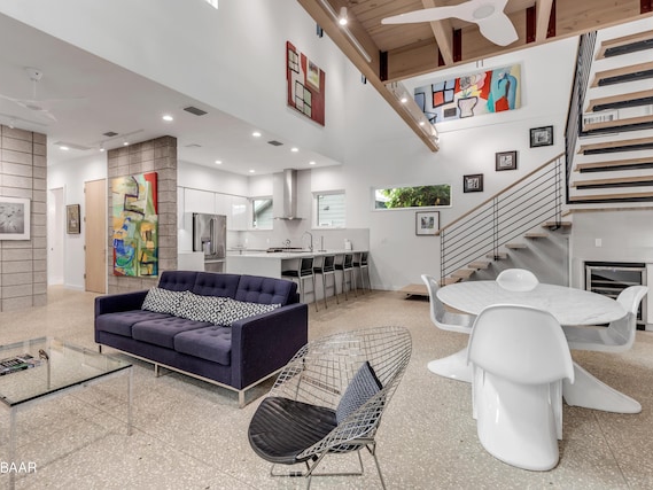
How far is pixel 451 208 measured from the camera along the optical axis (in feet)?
22.7

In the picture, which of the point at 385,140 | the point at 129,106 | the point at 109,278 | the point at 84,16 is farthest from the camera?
the point at 385,140

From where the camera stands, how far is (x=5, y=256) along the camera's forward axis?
5037mm

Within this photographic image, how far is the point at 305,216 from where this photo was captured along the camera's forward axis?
8367 mm

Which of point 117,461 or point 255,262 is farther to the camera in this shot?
point 255,262

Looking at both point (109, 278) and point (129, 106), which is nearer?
point (129, 106)

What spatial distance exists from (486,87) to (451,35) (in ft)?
12.9

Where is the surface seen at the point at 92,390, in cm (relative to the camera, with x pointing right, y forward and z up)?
(-182, 249, -113)

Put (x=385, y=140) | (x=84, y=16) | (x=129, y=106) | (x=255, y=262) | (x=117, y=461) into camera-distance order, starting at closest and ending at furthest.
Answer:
(x=117, y=461) < (x=84, y=16) < (x=129, y=106) < (x=255, y=262) < (x=385, y=140)

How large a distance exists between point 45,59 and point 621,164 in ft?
21.3

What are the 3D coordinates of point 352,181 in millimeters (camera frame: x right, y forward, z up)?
(600, 7828, 1477)

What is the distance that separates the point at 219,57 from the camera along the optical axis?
14.7ft

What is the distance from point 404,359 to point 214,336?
5.34ft

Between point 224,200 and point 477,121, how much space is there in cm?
595

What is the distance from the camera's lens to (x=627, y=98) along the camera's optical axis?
3.41 meters

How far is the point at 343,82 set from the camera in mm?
7979

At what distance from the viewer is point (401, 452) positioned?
1.87m

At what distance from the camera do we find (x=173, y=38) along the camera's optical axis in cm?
387

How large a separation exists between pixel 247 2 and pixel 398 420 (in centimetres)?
569

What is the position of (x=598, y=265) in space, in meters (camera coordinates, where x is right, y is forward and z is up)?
(3.75, 4.79, -0.29)

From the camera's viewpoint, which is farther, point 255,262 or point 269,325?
point 255,262

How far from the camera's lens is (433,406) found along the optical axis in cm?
241

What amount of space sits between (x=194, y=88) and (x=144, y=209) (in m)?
2.65
